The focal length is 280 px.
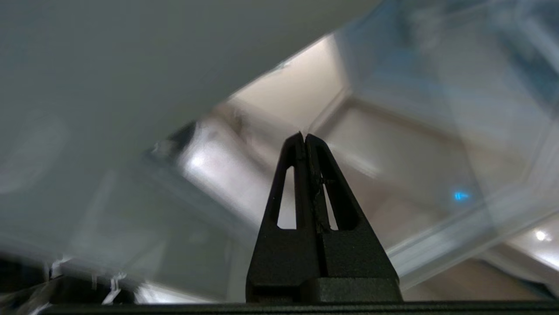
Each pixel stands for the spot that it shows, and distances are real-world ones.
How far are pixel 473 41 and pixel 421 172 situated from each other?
0.835 ft

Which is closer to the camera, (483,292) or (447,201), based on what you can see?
(447,201)

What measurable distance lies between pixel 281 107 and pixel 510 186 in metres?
0.497

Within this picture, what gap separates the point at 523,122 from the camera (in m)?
0.383

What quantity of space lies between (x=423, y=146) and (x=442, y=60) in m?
0.162

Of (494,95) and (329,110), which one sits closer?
(494,95)

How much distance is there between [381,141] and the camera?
532 millimetres

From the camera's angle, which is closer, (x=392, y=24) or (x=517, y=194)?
(x=517, y=194)

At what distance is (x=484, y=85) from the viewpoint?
1.444ft

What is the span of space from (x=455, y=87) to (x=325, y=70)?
0.337m

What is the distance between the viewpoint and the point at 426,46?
1.696ft

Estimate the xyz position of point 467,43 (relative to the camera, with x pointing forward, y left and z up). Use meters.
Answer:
(0.497, -0.335, 0.206)

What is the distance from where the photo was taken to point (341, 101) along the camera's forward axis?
0.603 meters

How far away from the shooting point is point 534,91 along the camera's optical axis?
39.7cm

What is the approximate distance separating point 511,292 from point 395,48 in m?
0.670

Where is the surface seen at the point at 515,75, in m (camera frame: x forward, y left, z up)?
(0.422, -0.358, 0.126)

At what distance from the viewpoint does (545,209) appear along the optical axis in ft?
1.149

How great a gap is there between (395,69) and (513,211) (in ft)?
1.020

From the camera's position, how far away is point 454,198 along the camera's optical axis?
420 mm

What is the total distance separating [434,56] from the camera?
0.517m

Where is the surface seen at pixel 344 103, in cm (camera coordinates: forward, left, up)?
(59.9, -13.8, 11.7)

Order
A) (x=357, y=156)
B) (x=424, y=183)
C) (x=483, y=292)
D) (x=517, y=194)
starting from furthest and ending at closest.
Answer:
(x=483, y=292)
(x=357, y=156)
(x=424, y=183)
(x=517, y=194)

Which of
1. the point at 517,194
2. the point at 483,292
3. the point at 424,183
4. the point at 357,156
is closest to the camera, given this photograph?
the point at 517,194
